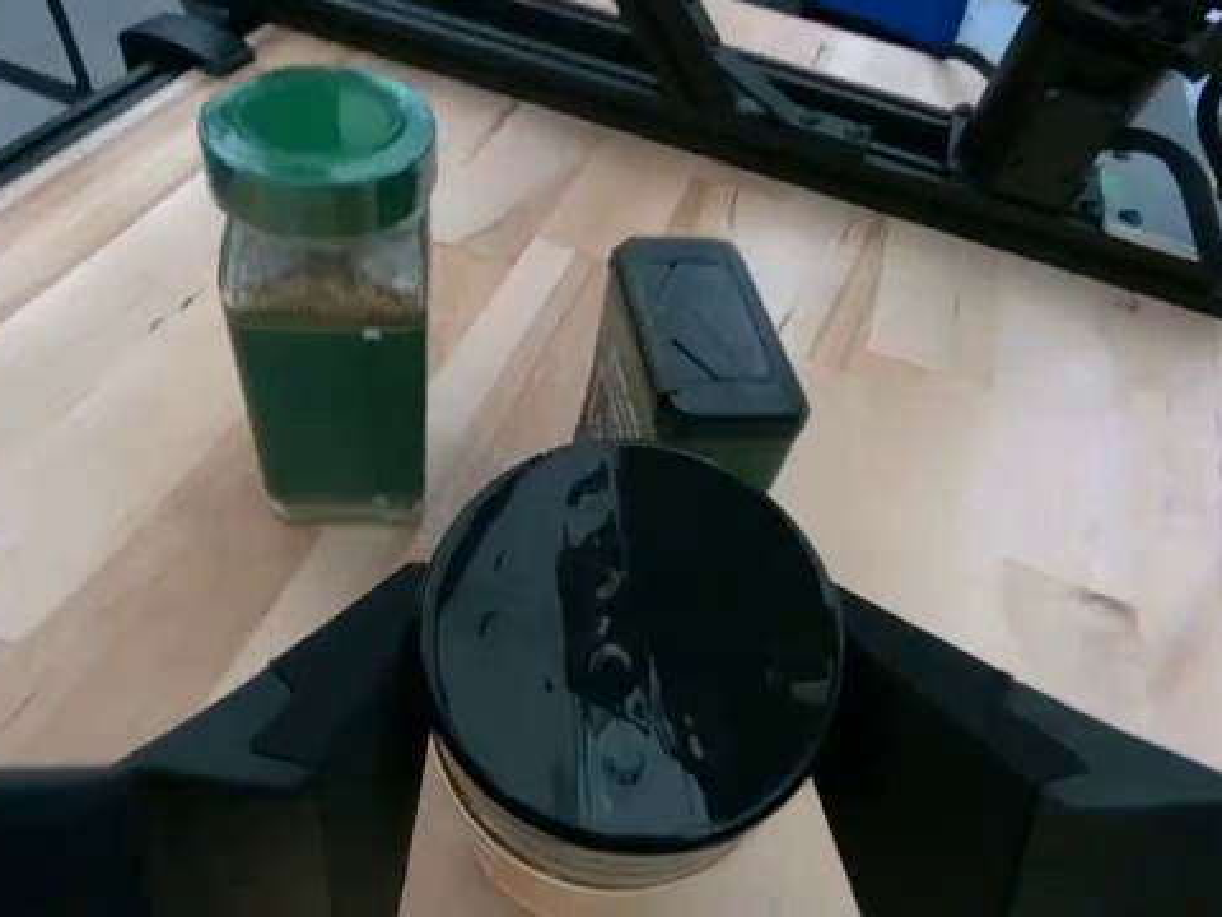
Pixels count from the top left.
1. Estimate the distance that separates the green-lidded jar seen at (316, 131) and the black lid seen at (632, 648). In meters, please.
Roughly 0.129m
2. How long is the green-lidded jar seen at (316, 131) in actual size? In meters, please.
Roughly 0.111m
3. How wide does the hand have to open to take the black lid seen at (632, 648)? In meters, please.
Roughly 0.043m
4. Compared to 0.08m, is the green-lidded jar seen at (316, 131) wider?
No
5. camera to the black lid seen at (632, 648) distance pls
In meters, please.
Roughly 0.084m
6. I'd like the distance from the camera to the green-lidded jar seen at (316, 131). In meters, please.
Roughly 0.164m
